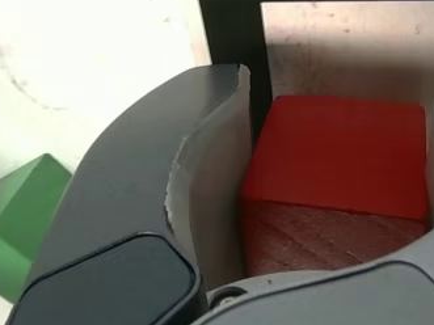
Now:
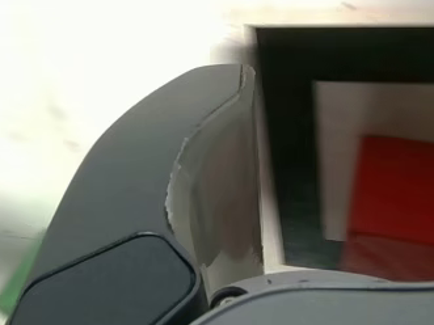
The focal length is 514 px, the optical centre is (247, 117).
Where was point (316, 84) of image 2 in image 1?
[263, 8]
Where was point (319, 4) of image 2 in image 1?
out of view
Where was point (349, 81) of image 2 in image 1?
[295, 1]
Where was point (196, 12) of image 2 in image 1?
out of view
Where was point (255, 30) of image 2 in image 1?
out of view
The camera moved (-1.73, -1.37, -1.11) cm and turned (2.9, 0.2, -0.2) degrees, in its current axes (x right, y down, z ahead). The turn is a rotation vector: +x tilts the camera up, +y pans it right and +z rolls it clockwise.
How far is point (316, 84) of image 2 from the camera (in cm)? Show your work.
Same point in image 1: (263, 8)
Lens distortion: small
Without the rotation = (263, 8) rotated by (-2.9, -0.2, 0.2) degrees = (261, 35)
Shift in x = 261 - 316 = -55 px
Pixels from centre = 261 - 247 = 14 px
Depth = (focal length × move right - pixels from centre × move ahead) / shift = (514 × (-1.73) - 14 × (-1.11)) / (-55) = (-889.22 - (-15.54)) / (-55) = -873.68 / (-55) = 15.9 cm
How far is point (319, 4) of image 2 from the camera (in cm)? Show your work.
Same point in image 1: out of view, so can't triangulate
Estimated depth ≈ 13.8 cm
